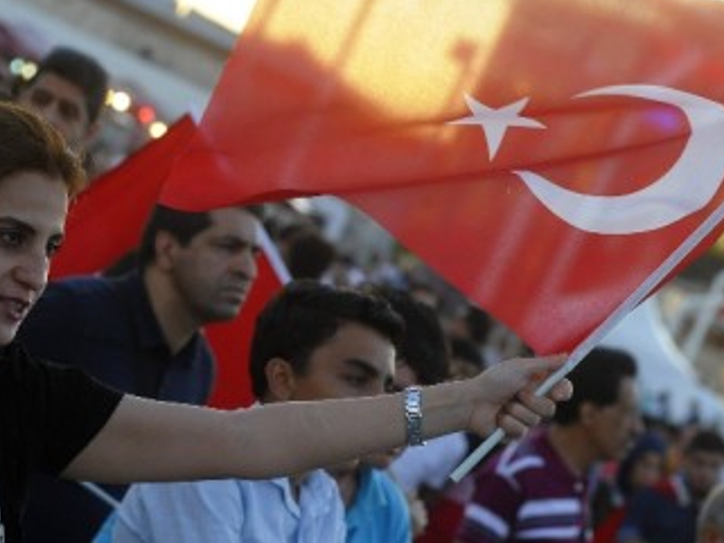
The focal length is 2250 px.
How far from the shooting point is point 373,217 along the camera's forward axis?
14.3 ft

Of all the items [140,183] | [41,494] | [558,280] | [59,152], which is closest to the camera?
[59,152]

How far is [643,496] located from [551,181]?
8.35 metres

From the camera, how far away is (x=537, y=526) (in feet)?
24.7

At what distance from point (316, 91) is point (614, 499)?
539 cm

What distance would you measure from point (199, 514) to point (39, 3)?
228 ft

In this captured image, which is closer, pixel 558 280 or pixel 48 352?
pixel 558 280

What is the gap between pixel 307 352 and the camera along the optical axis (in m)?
4.81

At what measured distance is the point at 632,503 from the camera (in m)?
12.5

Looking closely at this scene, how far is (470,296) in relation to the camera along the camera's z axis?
429 centimetres

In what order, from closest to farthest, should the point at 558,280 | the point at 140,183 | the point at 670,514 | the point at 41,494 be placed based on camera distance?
the point at 558,280, the point at 41,494, the point at 140,183, the point at 670,514

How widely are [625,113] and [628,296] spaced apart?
441 mm

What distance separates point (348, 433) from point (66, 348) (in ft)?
7.87

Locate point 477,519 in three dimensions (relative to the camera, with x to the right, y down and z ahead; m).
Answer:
(0.38, 0.83, 7.52)

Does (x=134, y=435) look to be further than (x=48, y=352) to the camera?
No

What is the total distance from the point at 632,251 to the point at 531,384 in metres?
0.48

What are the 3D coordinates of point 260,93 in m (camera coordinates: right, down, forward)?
(-0.20, -0.36, 4.54)

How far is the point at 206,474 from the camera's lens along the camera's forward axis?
3671 mm

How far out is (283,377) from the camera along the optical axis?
487 centimetres

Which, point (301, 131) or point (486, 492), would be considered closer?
point (301, 131)

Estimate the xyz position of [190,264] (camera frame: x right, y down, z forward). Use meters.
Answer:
(-0.47, -0.02, 6.20)

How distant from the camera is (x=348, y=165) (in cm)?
446

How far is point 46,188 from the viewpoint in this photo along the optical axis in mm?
3491
